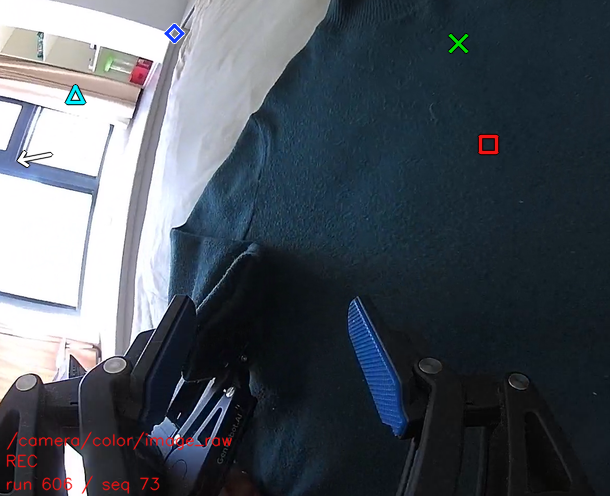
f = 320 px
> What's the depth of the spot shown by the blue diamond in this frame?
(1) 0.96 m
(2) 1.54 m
2
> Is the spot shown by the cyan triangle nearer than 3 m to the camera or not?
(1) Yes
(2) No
1
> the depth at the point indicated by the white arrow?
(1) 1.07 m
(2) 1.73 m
2
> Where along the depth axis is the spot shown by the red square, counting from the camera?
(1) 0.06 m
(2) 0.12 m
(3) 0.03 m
2
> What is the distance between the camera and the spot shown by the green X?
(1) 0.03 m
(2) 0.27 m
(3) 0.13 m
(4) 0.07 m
3
